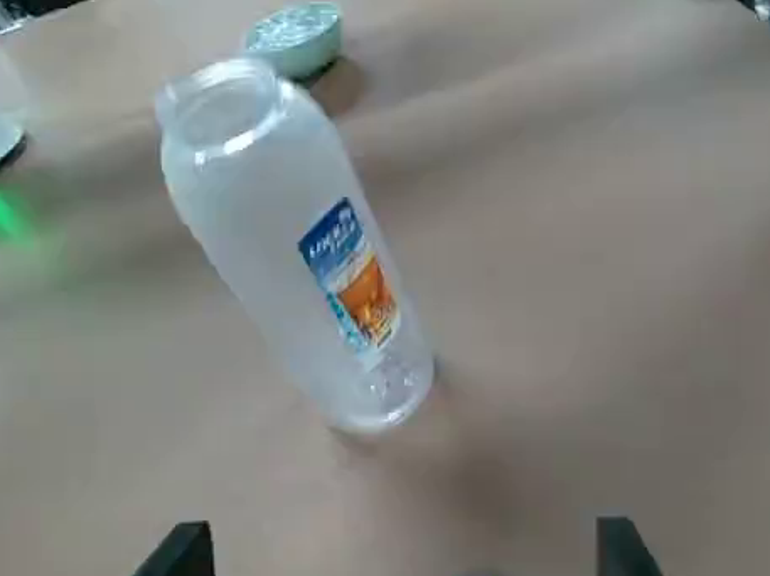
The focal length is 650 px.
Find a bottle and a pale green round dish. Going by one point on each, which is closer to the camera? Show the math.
Bottle: pixel (260, 174), depth: about 29.7 cm
Pale green round dish: pixel (297, 39), depth: about 79.4 cm
Compare the depths: 29.7 < 79.4
Answer: bottle
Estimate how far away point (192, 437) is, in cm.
48.0
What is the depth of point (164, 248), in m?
0.653
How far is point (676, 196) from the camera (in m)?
0.527
